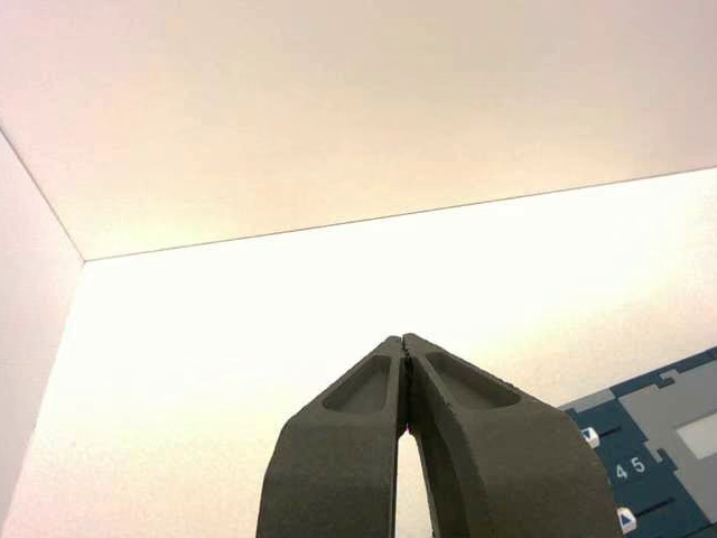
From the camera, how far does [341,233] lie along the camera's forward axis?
0.654 metres

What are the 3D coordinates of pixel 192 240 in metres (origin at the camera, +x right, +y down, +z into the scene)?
(-0.218, -0.038, 0.644)

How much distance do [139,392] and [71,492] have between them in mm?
105

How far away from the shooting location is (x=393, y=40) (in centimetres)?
50.4

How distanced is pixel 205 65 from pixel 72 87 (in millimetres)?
134

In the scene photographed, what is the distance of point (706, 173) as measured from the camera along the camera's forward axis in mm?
699

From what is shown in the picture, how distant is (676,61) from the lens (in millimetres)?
572

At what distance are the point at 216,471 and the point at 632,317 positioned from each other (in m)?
0.462

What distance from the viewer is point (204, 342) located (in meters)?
0.546

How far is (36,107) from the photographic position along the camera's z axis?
497mm

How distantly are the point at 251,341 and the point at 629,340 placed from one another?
410 millimetres

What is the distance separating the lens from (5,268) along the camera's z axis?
0.488 metres

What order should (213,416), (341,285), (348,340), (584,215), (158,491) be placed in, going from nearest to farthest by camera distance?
1. (158,491)
2. (213,416)
3. (348,340)
4. (341,285)
5. (584,215)

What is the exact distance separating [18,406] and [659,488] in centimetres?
56.1

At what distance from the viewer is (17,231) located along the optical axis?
0.514 m

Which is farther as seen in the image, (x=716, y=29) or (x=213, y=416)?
(x=716, y=29)

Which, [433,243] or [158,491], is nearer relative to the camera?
[158,491]

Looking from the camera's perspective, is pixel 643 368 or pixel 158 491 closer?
pixel 158 491

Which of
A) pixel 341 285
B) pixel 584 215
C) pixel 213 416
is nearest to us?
pixel 213 416

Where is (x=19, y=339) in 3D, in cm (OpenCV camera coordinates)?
(-34.2, 7.1, 49.4)

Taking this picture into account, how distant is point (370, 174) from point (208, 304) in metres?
0.255

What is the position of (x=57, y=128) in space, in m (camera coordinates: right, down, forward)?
(-0.316, -0.148, 0.516)

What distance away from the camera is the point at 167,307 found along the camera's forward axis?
22.96 inches
